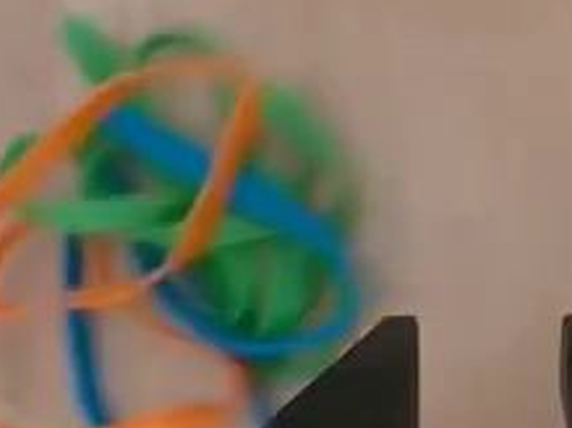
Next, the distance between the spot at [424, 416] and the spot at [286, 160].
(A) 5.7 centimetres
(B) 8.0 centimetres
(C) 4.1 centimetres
A
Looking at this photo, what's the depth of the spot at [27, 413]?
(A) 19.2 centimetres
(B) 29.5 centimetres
A
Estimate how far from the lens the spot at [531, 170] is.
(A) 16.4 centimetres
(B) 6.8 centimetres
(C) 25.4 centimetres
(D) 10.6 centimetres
A
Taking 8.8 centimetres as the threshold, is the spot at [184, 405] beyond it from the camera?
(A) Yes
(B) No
A
